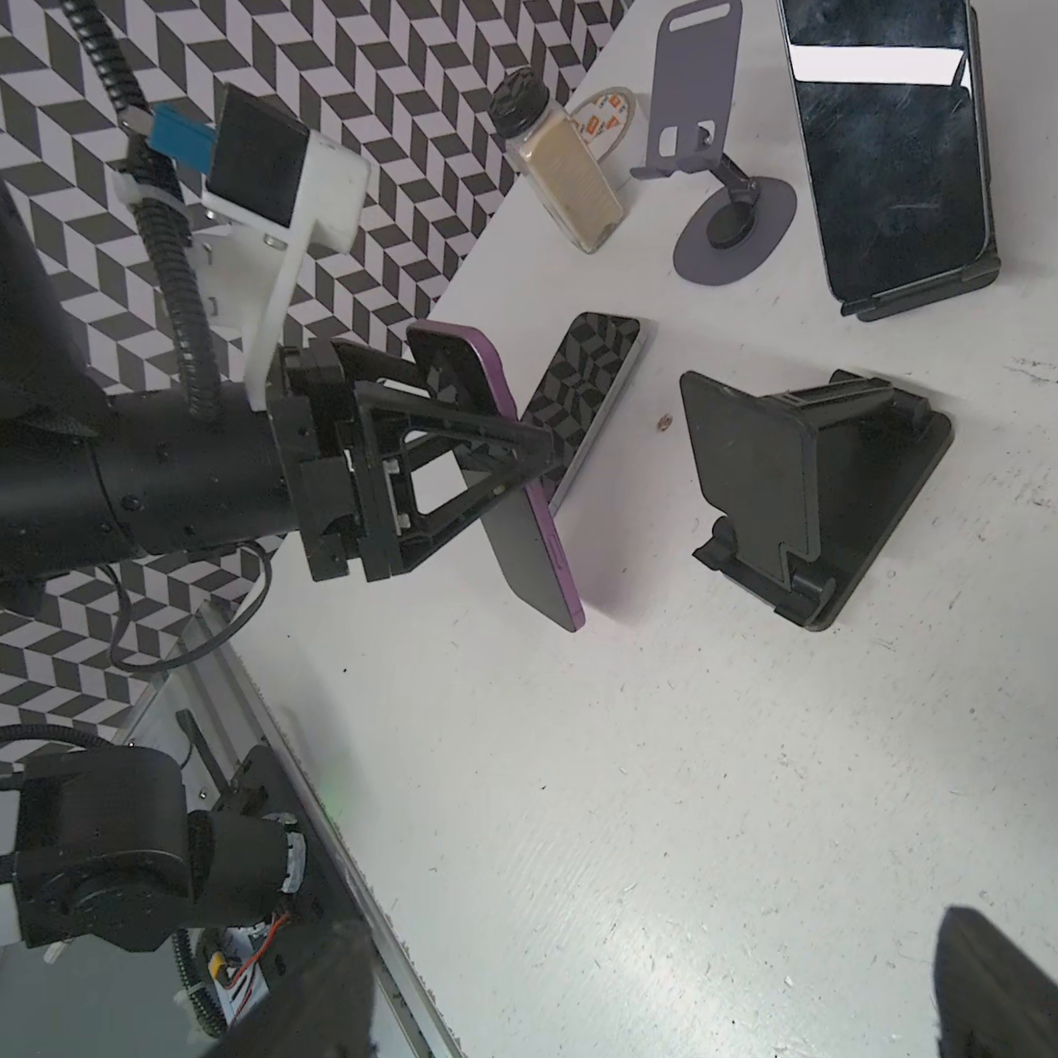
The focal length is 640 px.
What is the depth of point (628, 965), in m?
0.30
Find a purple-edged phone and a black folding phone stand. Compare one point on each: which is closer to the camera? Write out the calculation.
Purple-edged phone: at (542, 558), depth ≈ 30.9 cm
Black folding phone stand: at (802, 487), depth ≈ 24.8 cm
Comparison: 24.8 < 30.9
Closer: black folding phone stand
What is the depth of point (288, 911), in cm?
40.2
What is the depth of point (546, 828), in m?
0.34
